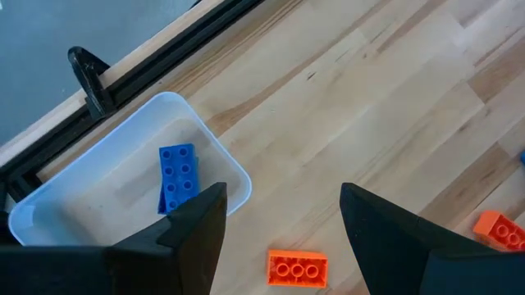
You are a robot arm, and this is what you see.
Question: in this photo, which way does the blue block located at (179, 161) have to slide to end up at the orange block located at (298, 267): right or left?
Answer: right

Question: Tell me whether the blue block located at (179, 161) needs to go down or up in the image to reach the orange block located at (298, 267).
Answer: down

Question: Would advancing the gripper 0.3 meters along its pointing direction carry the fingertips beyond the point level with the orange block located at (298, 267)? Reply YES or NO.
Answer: YES

